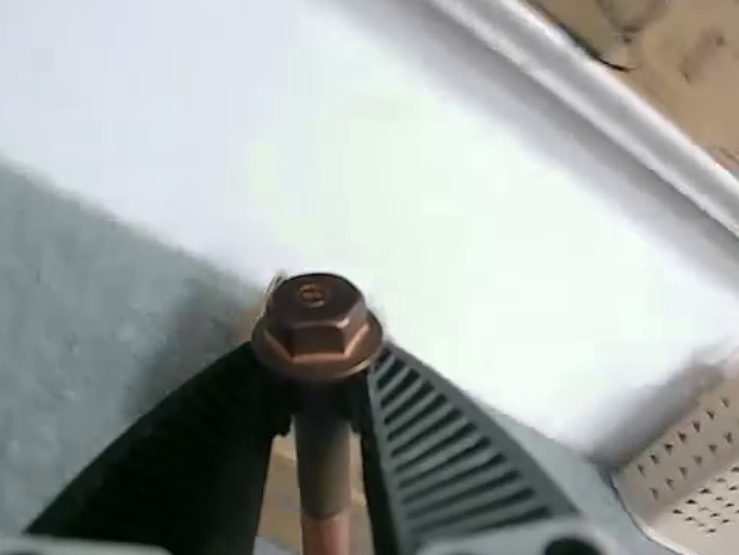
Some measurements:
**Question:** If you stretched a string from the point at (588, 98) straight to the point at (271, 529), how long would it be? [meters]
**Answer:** approx. 0.319 meters

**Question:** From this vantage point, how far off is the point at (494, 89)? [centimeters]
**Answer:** approx. 45.5 centimeters

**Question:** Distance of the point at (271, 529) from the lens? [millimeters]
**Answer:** approx. 331 millimeters

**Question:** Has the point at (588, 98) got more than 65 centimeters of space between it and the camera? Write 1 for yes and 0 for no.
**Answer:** 0

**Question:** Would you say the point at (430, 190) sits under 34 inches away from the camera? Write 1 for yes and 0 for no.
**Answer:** 1

